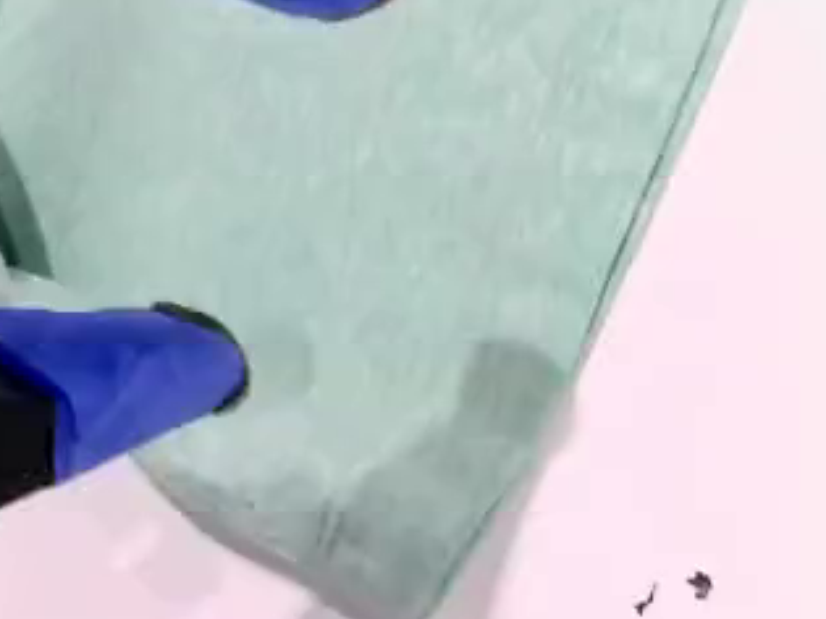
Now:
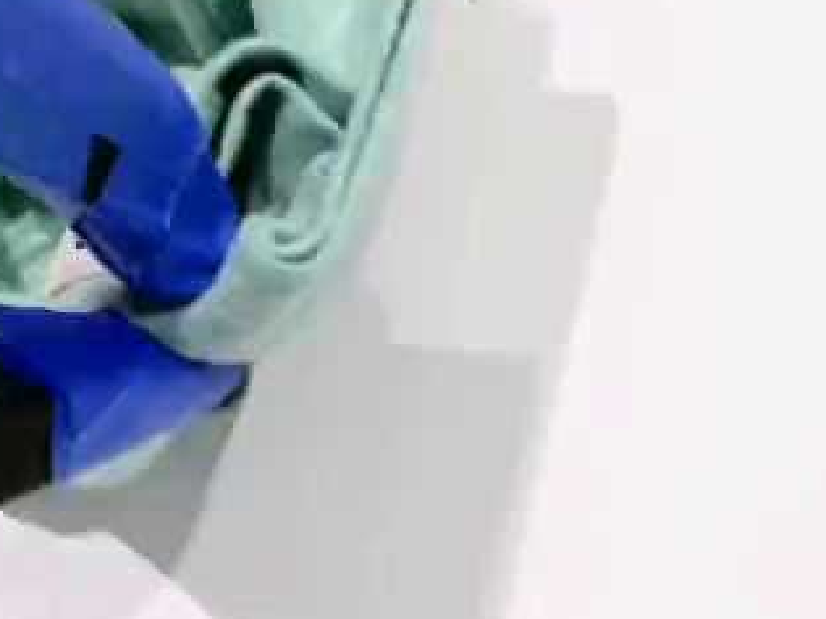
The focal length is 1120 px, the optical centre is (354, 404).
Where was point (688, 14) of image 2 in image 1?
out of view
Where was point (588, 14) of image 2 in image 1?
out of view
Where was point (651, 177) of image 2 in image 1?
out of view
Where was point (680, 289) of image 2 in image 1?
out of view
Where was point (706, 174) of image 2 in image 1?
out of view
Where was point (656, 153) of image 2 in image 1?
out of view
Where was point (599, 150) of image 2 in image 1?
out of view
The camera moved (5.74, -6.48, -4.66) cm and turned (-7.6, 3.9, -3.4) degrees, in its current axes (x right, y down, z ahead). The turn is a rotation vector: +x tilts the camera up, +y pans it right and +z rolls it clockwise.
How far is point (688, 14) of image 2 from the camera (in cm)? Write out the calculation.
In image 1: out of view, so can't triangulate
Estimated depth ~ 17.7 cm
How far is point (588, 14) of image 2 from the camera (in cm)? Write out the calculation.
In image 1: out of view, so can't triangulate
Estimated depth ~ 18.5 cm
